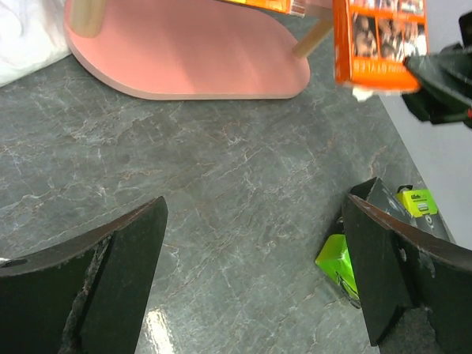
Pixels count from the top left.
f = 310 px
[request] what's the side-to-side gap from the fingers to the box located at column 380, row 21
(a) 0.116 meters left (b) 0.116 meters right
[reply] b
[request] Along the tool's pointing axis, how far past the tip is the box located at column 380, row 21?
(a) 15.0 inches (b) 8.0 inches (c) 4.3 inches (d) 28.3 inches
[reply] b
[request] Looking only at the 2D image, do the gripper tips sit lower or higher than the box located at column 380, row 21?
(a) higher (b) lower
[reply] b
